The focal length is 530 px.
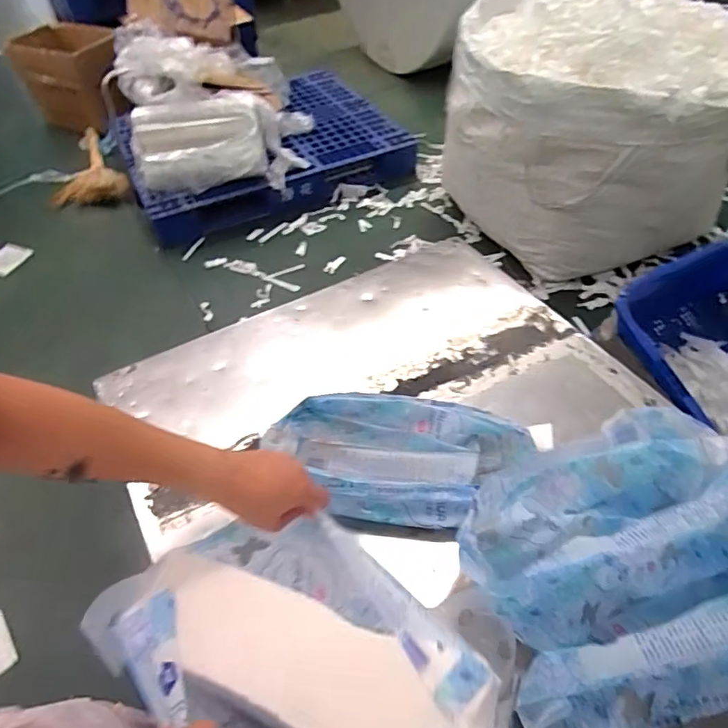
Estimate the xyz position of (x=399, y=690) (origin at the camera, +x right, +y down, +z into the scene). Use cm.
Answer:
(2.7, 24.7, 39.1)

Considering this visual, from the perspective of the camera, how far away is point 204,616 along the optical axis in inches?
17.19

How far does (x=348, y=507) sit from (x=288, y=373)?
10.98 inches

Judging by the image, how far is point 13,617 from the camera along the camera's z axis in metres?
0.602

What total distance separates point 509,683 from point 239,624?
0.889 feet

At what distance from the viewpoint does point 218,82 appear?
2.547 m

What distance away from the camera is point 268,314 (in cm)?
94.4

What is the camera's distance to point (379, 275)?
39.60 inches

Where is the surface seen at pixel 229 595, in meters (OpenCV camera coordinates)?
(-0.116, 0.200, 0.450)

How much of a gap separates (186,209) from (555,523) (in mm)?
2231

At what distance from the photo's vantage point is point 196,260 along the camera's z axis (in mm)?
2418

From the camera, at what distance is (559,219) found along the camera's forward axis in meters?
1.961

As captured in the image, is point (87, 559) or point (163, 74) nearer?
point (87, 559)

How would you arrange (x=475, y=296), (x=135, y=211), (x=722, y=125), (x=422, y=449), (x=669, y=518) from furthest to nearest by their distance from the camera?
(x=135, y=211) > (x=722, y=125) > (x=475, y=296) > (x=422, y=449) > (x=669, y=518)

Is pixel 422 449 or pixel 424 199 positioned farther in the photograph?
pixel 424 199

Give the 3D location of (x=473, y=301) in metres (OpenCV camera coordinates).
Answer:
(0.192, -0.109, 0.941)

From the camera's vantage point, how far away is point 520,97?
1.818 m

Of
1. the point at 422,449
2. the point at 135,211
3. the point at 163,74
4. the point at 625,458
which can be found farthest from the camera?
the point at 135,211

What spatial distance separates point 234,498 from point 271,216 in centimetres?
222.6

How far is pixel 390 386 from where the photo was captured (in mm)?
828

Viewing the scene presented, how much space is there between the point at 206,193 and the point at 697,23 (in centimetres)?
195.0

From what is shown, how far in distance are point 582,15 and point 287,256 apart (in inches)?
54.33
